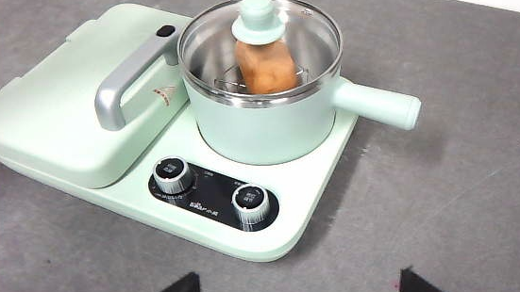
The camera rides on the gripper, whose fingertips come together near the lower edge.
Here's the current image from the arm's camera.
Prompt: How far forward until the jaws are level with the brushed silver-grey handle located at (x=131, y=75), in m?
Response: Around 0.312 m.

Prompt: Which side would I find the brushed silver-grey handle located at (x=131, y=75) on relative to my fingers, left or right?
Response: Left.

